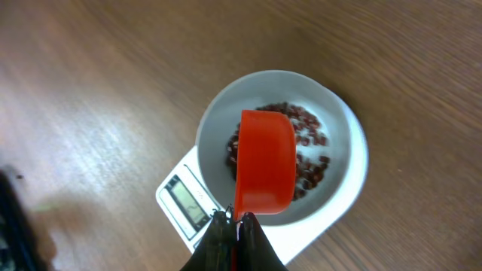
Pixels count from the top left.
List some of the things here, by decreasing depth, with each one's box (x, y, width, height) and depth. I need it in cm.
1. white digital kitchen scale: [156, 97, 212, 167], 27.8 cm
2. white bowl: [196, 70, 156, 156], 21.9 cm
3. brown bean: [293, 187, 13, 13], 21.1 cm
4. brown bean: [313, 173, 10, 10], 20.9 cm

